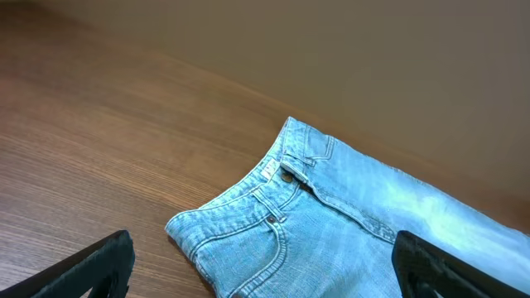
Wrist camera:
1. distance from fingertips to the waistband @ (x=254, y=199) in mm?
roughly 227 mm
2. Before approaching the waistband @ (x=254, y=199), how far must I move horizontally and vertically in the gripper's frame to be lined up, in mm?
12 mm to the left, then 122 mm down
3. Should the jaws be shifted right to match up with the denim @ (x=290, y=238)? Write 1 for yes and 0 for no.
1
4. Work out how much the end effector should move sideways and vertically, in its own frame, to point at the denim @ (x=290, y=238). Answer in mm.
28 mm to the right, then 145 mm down
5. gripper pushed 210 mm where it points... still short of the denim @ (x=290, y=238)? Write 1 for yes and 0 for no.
0
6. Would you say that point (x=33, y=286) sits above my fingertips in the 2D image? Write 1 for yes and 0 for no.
0
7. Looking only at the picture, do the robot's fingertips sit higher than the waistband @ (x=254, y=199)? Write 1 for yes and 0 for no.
0
